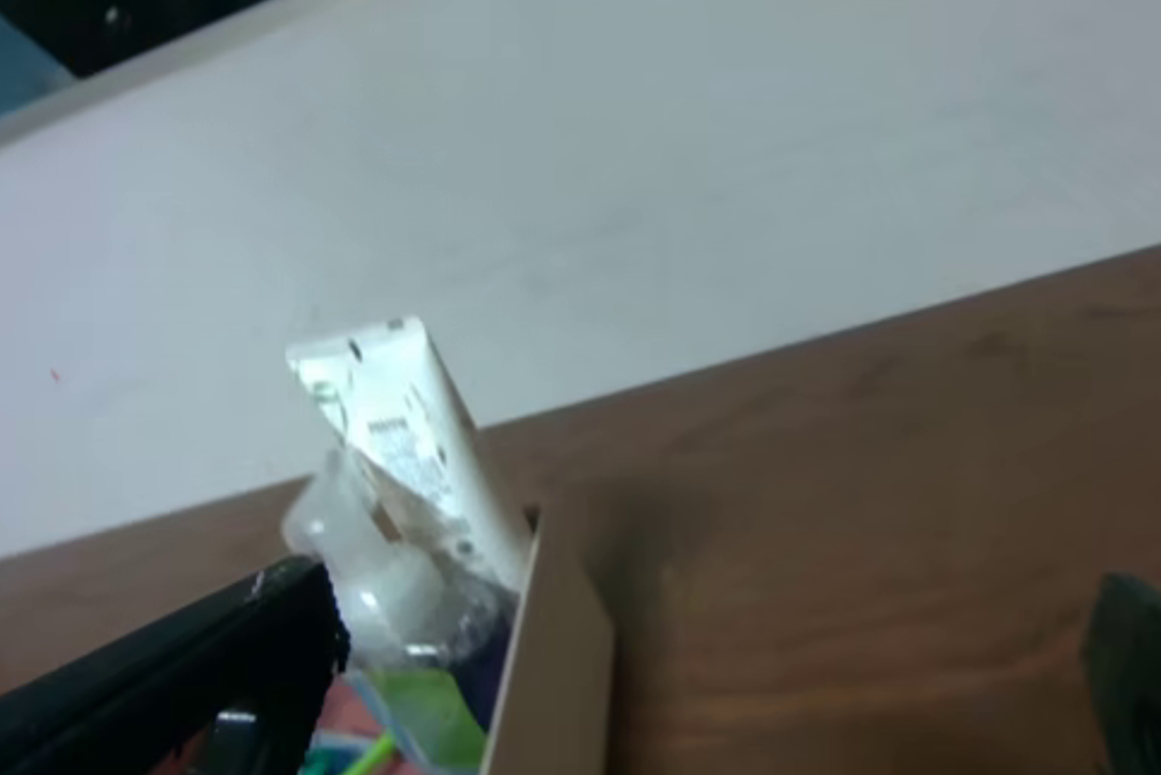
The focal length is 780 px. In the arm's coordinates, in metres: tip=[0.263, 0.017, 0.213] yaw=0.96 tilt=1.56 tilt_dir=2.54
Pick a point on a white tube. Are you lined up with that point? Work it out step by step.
White tube: at (375, 377)
Going straight down, the gripper lands: below the image
Error right in the image ≈ -0.156 m
Error up in the image ≈ 0.213 m
Image right, in the arm's axes = (cos(yaw), sin(yaw)) = (cos(0.96), sin(0.96)) = (0.574, 0.819)
Image up, in the arm's axes = (-sin(yaw), cos(yaw)) = (-0.819, 0.574)
Move = error right * image right + error up * image up = -0.156 * (0.574, 0.819) + 0.213 * (-0.819, 0.574) = (-0.264, -0.006) m
New position = tip + move = (0.263, 0.017) + (-0.264, -0.006) = (-0.001, 0.011) m
Distance to move = sqrt((-0.264)^2 + (-0.006)^2) = 0.264 m
Lined up (within 0.02 m)? 0.264 >= 0.02, so no
